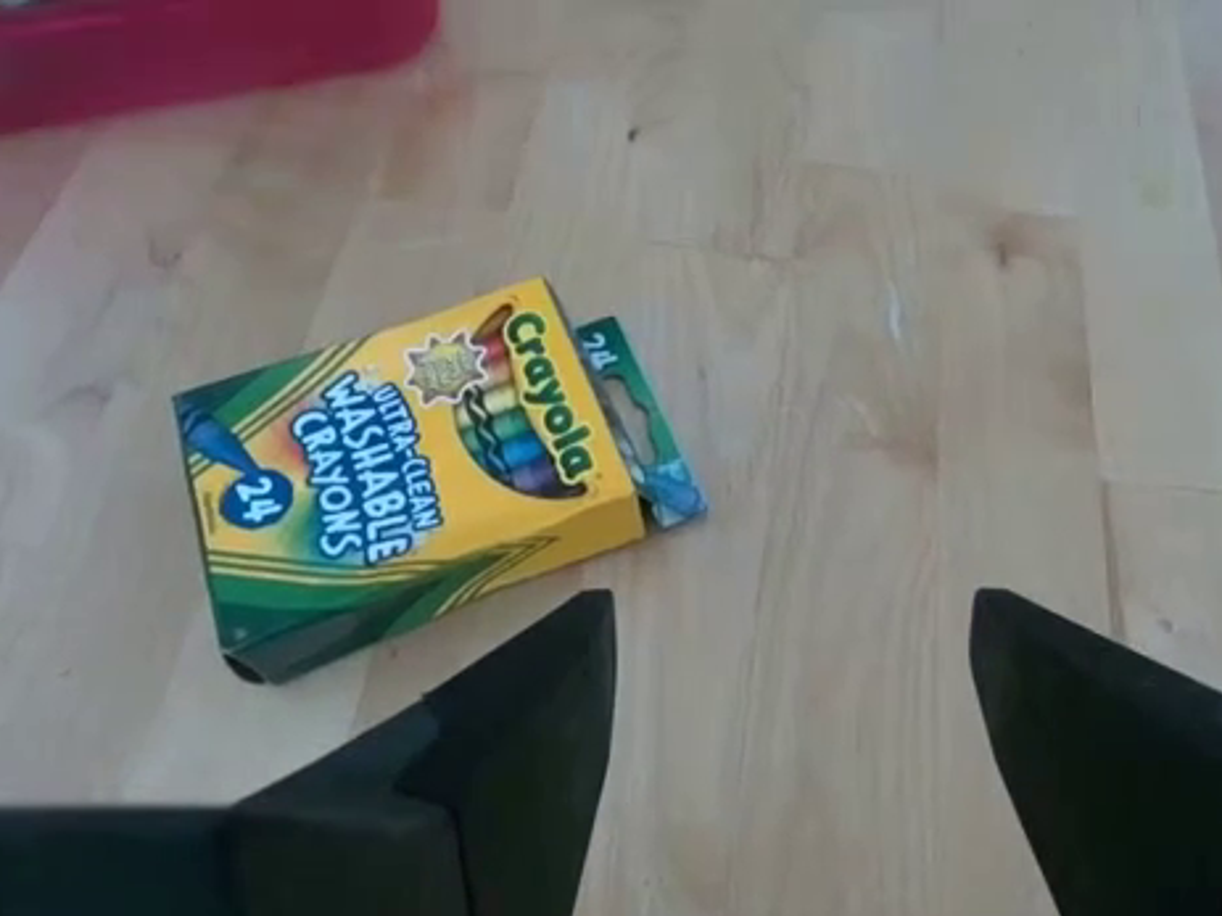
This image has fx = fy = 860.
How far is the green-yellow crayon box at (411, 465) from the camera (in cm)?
21.5
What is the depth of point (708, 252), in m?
0.27
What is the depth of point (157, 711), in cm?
20.3
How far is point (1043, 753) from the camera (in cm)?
8.8
